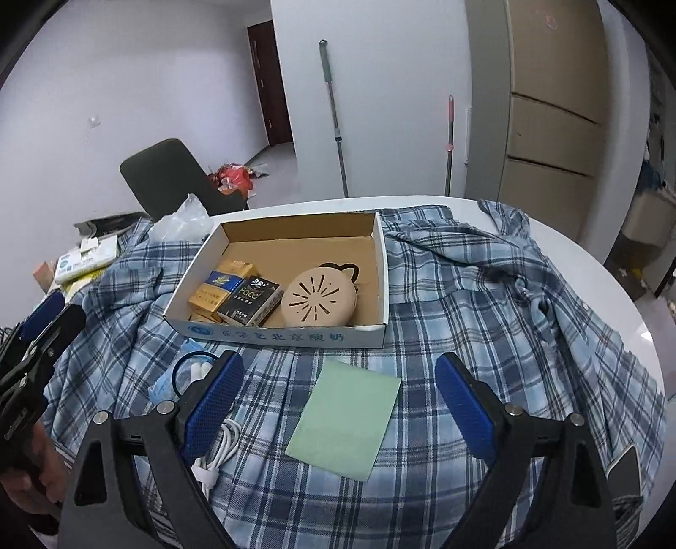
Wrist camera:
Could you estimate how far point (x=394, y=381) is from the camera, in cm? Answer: 20.4 cm
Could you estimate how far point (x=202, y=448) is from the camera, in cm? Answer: 6.3 cm
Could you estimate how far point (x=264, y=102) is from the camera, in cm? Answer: 319.8 cm
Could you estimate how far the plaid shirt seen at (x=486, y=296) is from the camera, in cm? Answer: 26.9 cm
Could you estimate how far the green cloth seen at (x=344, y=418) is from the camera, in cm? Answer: 18.9 cm
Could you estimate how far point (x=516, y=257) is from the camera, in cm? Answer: 24.2 cm
